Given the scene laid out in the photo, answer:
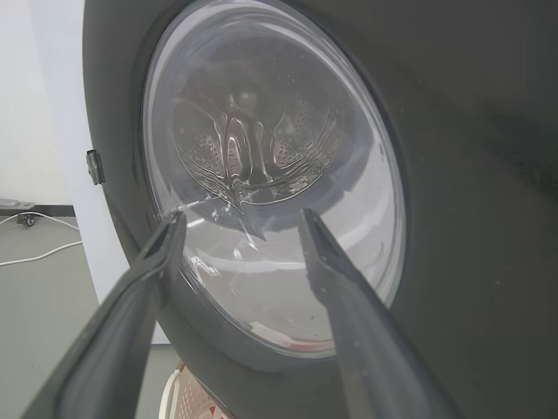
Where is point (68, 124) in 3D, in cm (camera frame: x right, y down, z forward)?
(-29.3, -11.9, 36.6)

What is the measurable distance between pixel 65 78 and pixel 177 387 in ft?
1.54

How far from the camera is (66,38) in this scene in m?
0.32

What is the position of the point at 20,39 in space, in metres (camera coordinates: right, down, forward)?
(-0.769, -0.508, 0.740)

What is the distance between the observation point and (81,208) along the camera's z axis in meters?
0.43

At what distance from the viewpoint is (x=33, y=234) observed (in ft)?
3.09

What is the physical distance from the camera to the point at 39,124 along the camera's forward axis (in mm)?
870

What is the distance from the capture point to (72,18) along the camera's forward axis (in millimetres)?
310

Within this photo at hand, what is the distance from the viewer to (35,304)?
0.69 m

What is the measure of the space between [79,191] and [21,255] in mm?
708

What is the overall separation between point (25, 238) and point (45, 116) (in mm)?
437

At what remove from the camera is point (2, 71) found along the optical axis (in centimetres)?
77.4

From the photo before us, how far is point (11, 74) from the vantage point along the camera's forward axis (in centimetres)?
78.1

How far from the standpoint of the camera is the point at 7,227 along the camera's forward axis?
95.5cm

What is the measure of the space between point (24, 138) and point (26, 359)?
0.74m

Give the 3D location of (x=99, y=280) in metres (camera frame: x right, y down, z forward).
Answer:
(-0.335, 0.134, 0.507)
